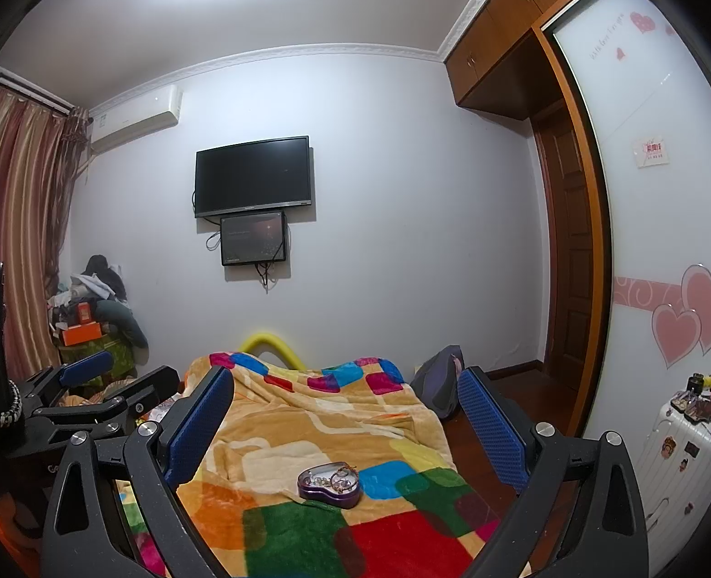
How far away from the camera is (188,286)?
1.573 m

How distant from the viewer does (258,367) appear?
966mm

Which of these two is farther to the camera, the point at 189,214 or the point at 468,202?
the point at 468,202

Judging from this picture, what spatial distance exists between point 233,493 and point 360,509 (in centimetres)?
20.9

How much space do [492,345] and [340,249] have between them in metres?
1.278

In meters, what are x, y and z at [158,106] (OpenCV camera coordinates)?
(-1.337, -1.273, 1.275)

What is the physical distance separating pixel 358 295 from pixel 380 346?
35.4 centimetres

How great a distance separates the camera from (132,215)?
1468mm

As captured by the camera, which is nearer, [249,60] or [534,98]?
[534,98]

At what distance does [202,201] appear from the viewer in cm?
145.9

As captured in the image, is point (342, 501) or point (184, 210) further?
point (184, 210)

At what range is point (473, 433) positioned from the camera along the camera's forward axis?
1.329 m

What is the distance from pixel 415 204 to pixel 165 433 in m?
1.771

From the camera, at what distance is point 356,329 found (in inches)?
67.66

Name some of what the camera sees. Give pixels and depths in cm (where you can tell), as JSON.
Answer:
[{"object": "backpack", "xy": [438, 377], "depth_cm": 154.0}, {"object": "cluttered stand", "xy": [87, 327]}, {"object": "white suitcase", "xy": [671, 451]}]

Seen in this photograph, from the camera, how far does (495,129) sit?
1702mm

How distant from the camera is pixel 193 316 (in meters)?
1.594

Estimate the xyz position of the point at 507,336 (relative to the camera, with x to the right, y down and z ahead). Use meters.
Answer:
(1.137, 0.347, 1.868)
